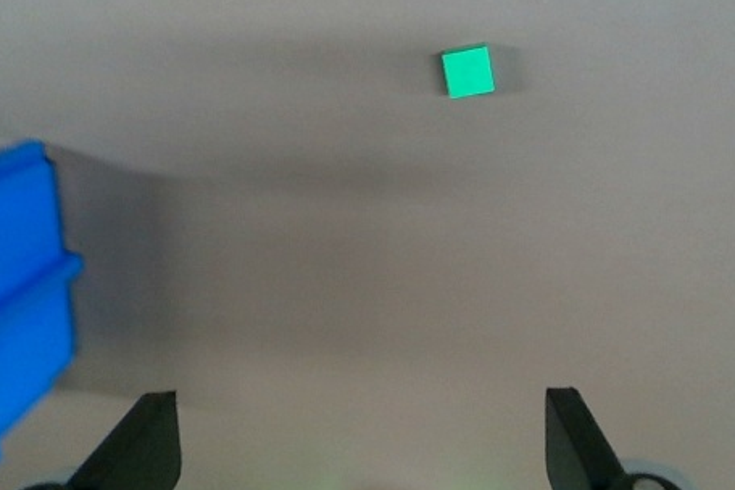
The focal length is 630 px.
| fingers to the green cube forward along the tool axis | 0.34 m |
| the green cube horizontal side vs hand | right |
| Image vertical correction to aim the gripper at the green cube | up |
